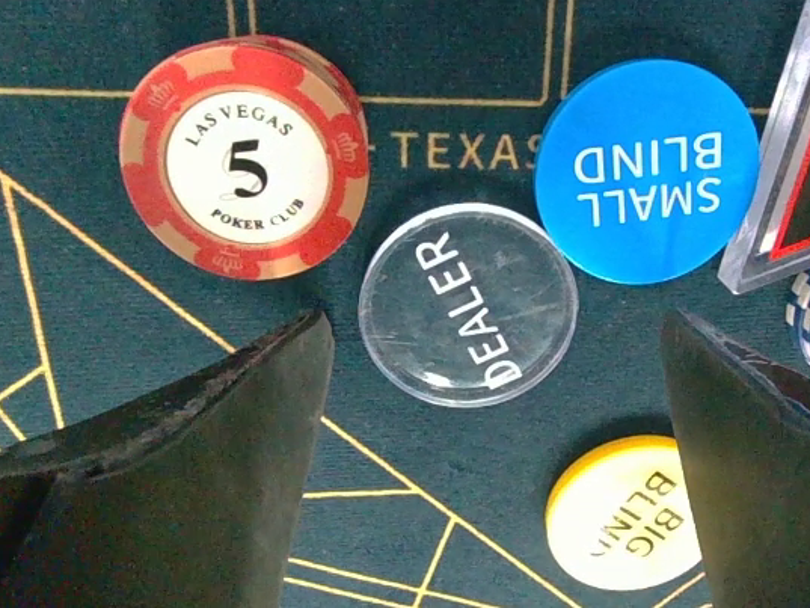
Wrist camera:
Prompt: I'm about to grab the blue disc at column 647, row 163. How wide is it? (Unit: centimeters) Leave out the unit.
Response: 4.9

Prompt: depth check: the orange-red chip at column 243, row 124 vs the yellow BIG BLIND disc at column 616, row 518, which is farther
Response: yellow BIG BLIND disc

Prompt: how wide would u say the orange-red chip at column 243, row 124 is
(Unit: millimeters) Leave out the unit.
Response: 40

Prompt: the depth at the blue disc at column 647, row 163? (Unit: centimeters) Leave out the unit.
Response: 13.9

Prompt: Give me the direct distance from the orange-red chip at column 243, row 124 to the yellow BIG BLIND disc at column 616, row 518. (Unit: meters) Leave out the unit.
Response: 0.138

